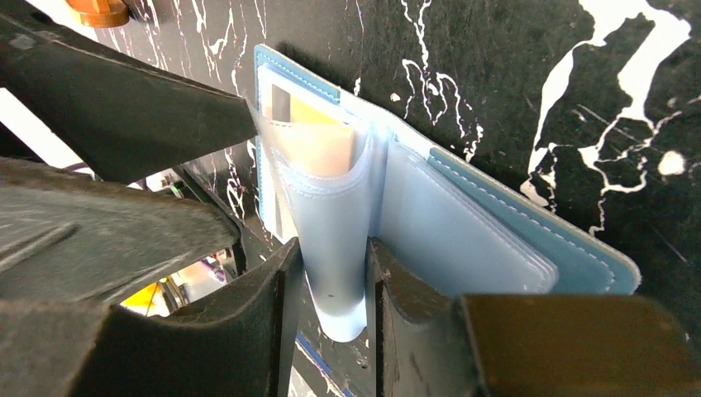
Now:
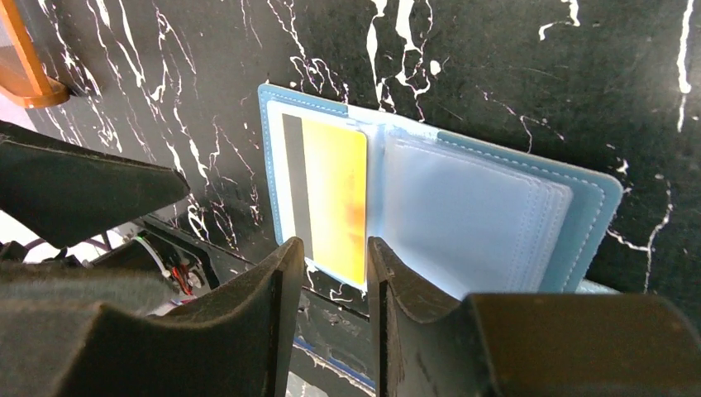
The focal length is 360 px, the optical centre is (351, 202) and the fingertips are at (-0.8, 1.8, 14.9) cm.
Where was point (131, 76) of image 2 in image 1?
[192, 17]
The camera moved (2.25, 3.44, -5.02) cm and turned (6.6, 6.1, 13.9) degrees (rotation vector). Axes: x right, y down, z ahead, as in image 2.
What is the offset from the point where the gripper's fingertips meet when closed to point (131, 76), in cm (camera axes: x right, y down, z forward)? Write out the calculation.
In image 1: (192, 17)
Lens distortion: small
Without the rotation = (192, 17) rotated by (-6.6, -6.1, -13.9) degrees = (116, 105)
Disparity in y = 105 - 76 = 29 px
Pixels from centre = 105 - 202 = -97 px
Depth = (focal length * move down - pixels from centre * move ahead) / disparity = (360 * 3.44 - (-97) * (-5.02)) / 29 = (1238.4 - 486.94) / 29 = 751.46 / 29 = 25.9 cm
Right of the camera: about -16.0 cm
Down from the camera: about -9.2 cm
From the fingertips = (right, down, depth) - fingertips = (-16.0, -9.2, 25.9) - (-0.8, 1.8, 14.9) = (-15.2, -11.0, 11.0) cm
Is that point where the fingertips would close? no
